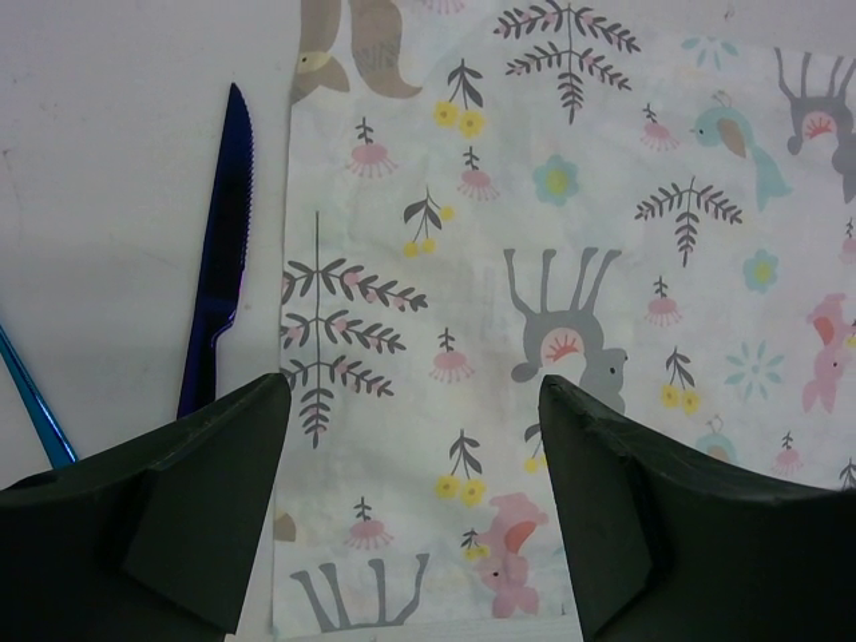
Give a pixel on a blue knife, and its distance along the optical axis in inches.
=> column 221, row 261, 9.9 in
Determine the axial distance between the fingertips and the thin light blue handle. (in inches) Leave out the unit.
=> 1.8
